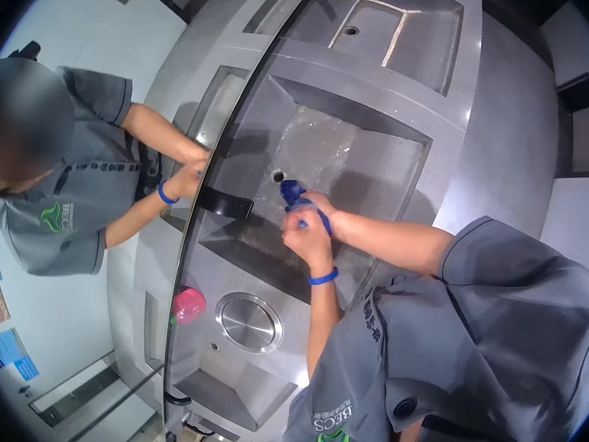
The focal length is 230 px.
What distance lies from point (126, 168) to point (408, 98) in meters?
0.656

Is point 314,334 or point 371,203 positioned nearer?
point 314,334

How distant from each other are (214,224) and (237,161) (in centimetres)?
18.8

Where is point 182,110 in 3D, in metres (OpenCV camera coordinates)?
(-0.336, -0.324, 0.553)

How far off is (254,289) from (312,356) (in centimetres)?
27.6

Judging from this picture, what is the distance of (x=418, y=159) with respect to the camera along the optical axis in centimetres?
49.2

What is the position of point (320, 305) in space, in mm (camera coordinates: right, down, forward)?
(45, 147, 373)

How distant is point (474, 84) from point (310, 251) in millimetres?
620

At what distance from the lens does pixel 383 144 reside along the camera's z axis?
57.4 cm

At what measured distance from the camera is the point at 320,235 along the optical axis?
38.7cm

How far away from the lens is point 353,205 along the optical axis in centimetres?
61.1

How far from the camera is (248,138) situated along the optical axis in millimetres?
572

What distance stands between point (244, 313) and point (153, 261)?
36.4 centimetres

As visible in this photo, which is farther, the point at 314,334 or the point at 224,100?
the point at 224,100

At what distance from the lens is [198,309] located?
58.8 centimetres

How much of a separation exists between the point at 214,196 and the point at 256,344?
1.437 ft

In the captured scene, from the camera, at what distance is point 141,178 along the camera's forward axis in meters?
0.480

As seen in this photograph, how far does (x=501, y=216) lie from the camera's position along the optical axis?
108.5 cm

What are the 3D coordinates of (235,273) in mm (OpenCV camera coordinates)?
(-156, 138, 573)

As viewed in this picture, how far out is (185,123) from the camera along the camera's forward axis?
56.4cm

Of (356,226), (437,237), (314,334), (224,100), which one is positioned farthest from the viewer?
(224,100)

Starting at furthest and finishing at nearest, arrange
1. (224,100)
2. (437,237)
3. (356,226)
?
(224,100), (356,226), (437,237)
